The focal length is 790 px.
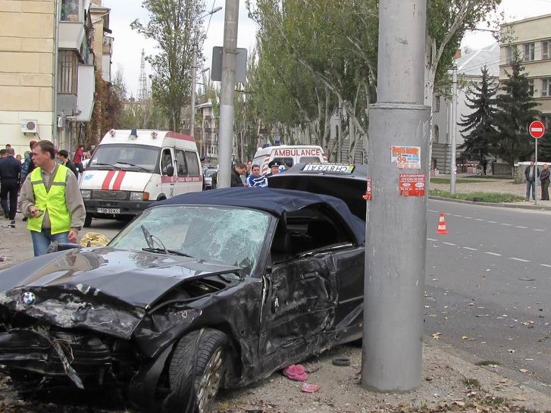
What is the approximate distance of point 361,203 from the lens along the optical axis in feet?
28.8

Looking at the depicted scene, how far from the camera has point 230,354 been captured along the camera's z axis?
5417 millimetres

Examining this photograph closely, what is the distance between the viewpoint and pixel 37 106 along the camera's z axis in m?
32.6

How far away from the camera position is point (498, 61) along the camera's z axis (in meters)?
75.4

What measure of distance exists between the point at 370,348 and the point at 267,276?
3.06 feet

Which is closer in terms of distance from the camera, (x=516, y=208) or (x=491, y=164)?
(x=516, y=208)

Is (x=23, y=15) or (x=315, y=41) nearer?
(x=23, y=15)

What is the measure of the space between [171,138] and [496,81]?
155ft

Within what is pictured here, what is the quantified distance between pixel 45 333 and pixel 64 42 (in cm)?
3257

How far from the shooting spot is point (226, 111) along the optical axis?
15379 mm

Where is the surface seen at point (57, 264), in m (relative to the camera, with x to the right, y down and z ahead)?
(-1.54, 0.41, 5.74)

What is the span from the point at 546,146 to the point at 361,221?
51.8m

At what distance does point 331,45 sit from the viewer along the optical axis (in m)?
42.8

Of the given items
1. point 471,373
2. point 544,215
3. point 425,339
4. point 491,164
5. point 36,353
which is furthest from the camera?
point 491,164

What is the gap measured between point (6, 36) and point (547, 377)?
30.0m

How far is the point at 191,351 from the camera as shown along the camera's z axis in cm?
493

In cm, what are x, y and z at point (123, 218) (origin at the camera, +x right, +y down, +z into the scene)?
(-366, 29, 1958)

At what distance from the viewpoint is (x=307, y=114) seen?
5704cm

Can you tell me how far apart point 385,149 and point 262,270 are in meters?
1.27

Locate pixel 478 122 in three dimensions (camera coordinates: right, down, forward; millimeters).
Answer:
(15441, -6401, 59303)

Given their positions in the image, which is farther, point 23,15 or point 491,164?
point 491,164

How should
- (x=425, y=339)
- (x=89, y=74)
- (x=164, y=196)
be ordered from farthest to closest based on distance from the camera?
(x=89, y=74) > (x=164, y=196) > (x=425, y=339)

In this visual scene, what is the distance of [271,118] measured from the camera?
65209mm
